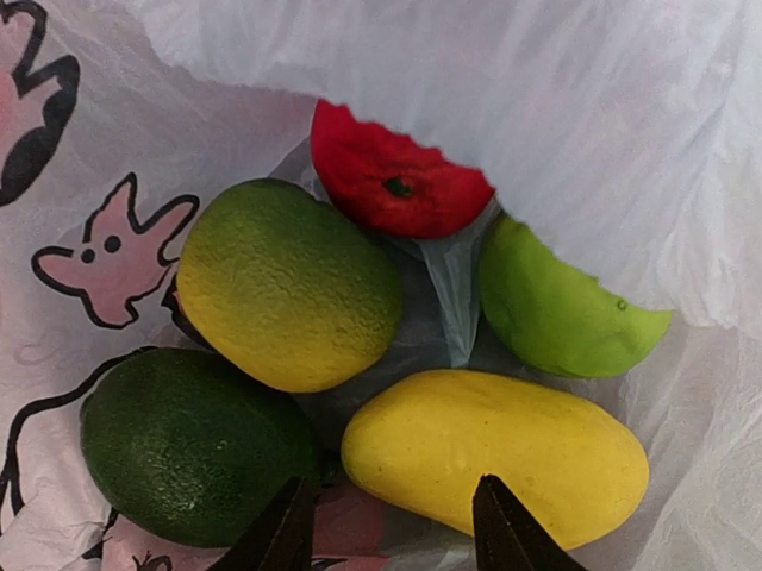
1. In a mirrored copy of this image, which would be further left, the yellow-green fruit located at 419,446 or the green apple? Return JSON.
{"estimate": "the green apple"}
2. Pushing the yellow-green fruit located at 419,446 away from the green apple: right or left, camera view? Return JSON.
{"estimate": "left"}
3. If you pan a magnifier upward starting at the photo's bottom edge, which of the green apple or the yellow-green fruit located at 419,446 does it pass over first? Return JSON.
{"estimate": "the yellow-green fruit"}
